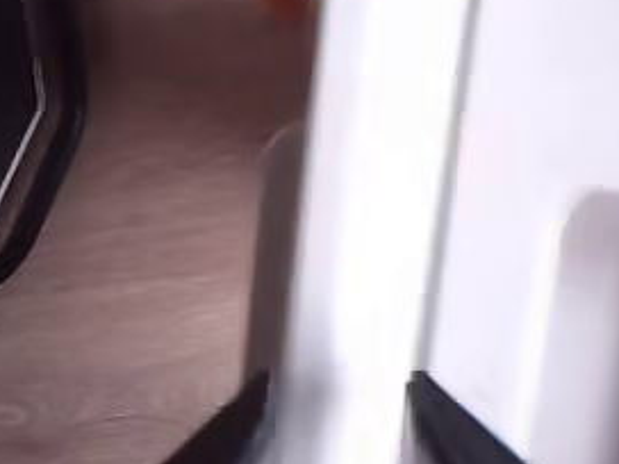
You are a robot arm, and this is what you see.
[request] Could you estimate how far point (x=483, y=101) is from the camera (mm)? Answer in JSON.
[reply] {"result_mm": 151}
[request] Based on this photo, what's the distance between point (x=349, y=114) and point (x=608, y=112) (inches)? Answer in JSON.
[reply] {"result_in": 1.6}
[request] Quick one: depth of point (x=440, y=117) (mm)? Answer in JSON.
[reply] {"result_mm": 151}
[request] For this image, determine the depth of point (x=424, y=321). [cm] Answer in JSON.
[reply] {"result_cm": 15.9}
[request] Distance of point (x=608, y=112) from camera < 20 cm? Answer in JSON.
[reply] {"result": true}
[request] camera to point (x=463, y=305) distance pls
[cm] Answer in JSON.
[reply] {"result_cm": 15.9}
